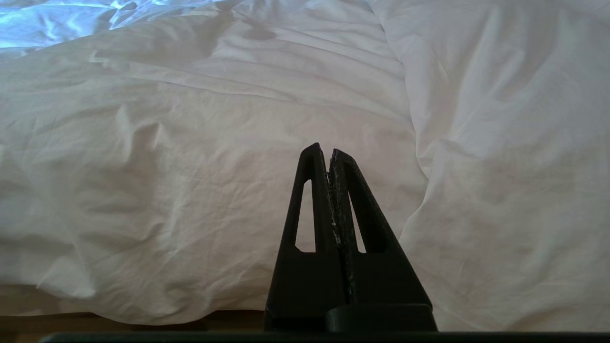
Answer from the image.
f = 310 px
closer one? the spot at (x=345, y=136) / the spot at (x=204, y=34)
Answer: the spot at (x=345, y=136)
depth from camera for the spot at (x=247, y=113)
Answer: 36.0 cm
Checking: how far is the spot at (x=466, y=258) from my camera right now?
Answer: 25.9 cm
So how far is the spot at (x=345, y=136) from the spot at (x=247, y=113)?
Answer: 11.8 cm
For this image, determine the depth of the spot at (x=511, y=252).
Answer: 25.0 cm
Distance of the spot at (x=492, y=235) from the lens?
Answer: 25.4 cm
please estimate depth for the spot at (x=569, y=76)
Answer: 30.5 cm
